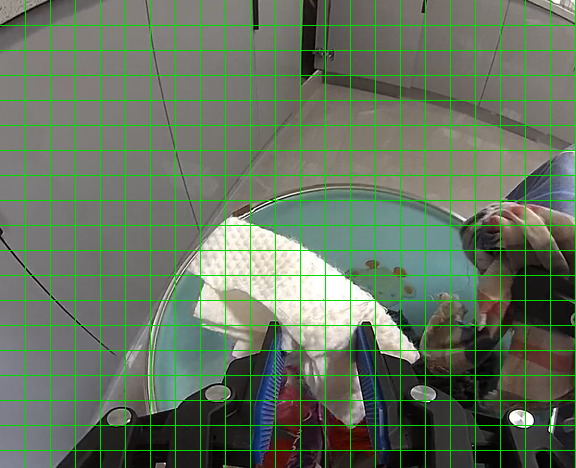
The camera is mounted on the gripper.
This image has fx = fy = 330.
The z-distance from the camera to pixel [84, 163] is 17.4 inches.
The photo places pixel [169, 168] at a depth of 26.5 inches.
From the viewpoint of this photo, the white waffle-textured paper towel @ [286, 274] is 5.0 inches away.
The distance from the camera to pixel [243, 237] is 5.6 inches.
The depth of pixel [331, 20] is 54.8 inches.
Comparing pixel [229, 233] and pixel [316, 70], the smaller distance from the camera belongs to pixel [229, 233].
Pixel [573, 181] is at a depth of 8.1 inches.
